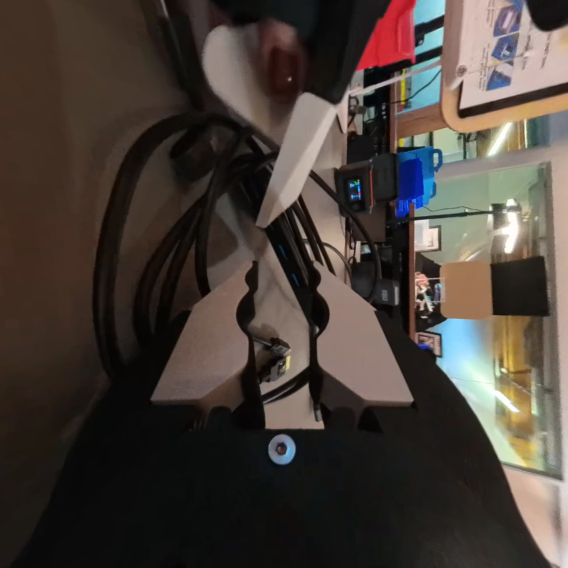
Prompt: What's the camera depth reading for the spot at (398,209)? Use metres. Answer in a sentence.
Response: The spot at (398,209) sits about 1.767 metres away.

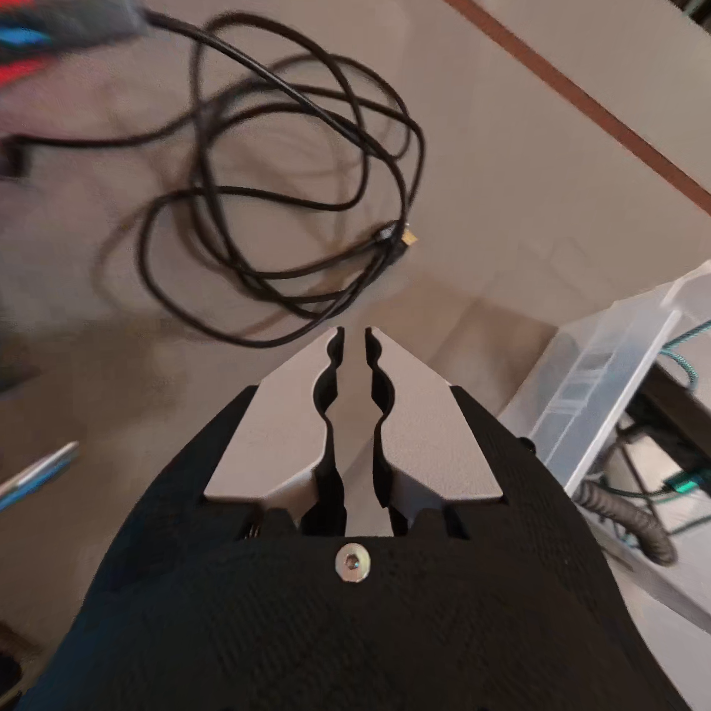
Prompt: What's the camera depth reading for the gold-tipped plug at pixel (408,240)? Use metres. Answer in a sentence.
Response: The gold-tipped plug at pixel (408,240) sits about 0.243 metres away.

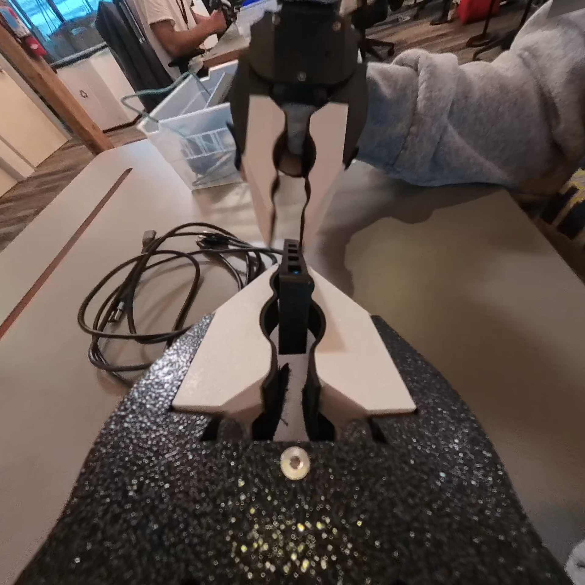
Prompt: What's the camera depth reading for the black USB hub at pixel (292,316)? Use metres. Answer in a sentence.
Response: The black USB hub at pixel (292,316) sits about 0.094 metres away.

